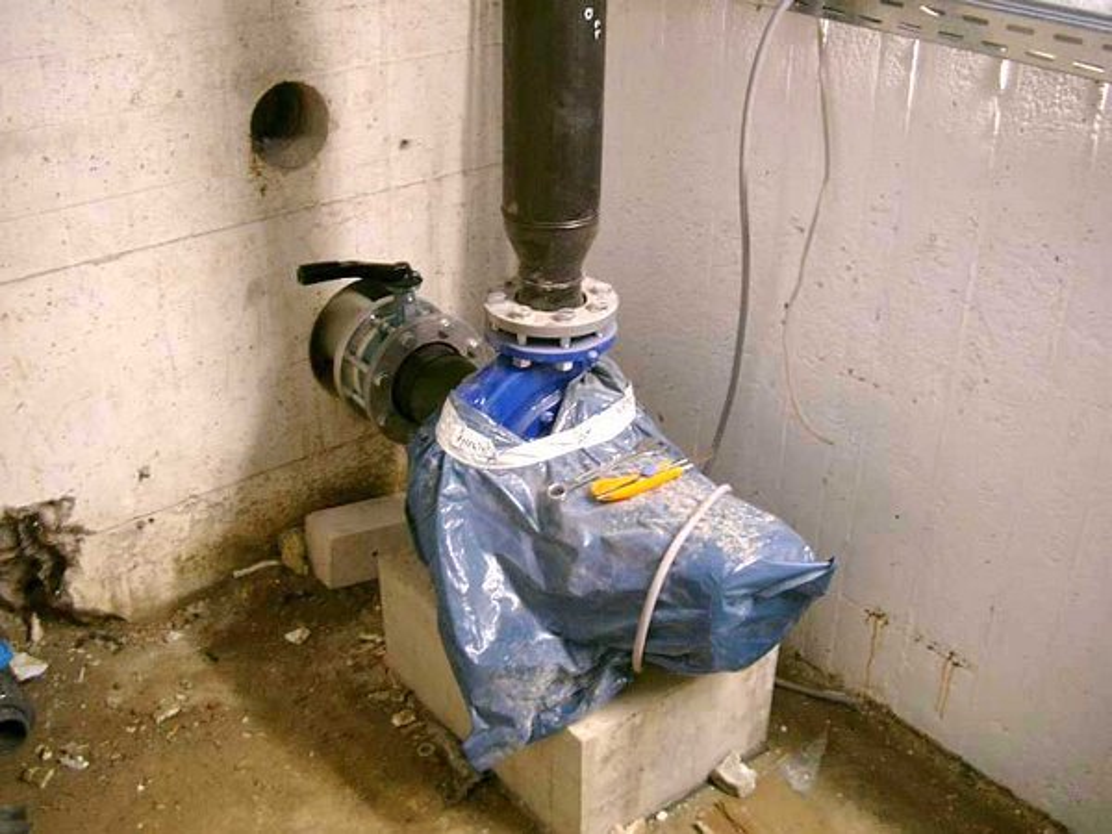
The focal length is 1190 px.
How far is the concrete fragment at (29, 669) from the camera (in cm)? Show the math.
Edge pixels: (10, 666), (48, 666)
Real span ≈ 7.6 cm
Apparent span = 48 − 10 = 38 px
Distance = focal length × real span / apparent span = 1190 × 7.6 / 38 = 238.0 cm
